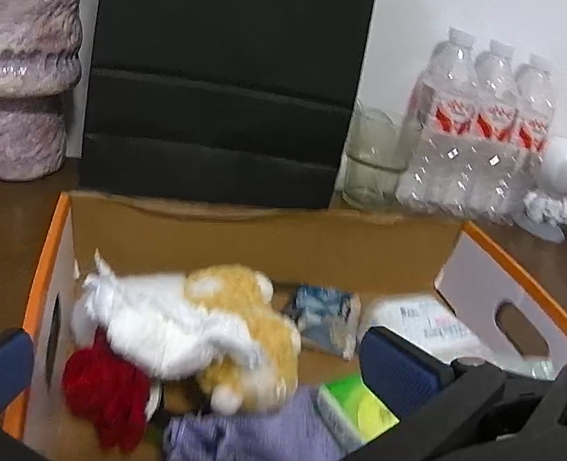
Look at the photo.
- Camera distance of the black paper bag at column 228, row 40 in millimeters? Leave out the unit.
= 455
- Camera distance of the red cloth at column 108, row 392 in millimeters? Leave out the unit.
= 222
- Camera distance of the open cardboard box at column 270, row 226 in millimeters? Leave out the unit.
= 384
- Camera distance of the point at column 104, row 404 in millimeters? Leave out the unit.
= 221
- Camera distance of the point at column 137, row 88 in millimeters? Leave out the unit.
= 459
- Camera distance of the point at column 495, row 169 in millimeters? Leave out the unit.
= 640
